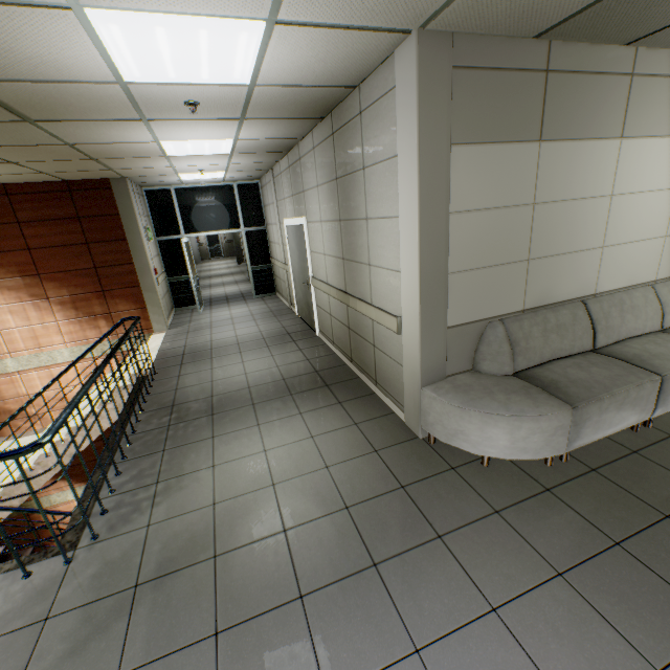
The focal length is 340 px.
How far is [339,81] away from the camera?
9.78ft

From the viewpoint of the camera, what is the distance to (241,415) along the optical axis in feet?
13.4

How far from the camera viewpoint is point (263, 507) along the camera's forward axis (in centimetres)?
273

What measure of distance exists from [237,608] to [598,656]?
1933 mm

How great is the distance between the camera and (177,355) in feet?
20.5

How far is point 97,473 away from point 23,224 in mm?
6003

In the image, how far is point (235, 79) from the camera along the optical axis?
8.95 ft

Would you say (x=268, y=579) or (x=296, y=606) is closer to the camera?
(x=296, y=606)

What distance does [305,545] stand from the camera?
7.78 feet

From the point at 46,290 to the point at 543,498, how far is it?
897 cm

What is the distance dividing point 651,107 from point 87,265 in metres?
9.07

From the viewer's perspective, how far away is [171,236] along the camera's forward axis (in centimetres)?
909

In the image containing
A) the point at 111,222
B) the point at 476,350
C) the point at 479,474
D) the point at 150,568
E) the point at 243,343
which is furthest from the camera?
the point at 111,222

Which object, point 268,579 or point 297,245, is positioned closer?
point 268,579

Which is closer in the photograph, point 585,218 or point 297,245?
point 585,218

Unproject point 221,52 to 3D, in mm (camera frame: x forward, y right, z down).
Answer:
(2295, -778, -1933)

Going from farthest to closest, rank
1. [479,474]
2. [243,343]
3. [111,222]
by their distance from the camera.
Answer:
[111,222] > [243,343] > [479,474]

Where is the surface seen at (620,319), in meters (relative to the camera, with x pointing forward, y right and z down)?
(3.53, 3.00, -0.16)

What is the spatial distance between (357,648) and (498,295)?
9.44ft

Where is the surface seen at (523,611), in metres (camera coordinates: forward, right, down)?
(1.87, 1.06, 1.55)

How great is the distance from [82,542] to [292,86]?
417cm

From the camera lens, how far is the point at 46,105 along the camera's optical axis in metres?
2.88

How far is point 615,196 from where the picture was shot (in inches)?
131
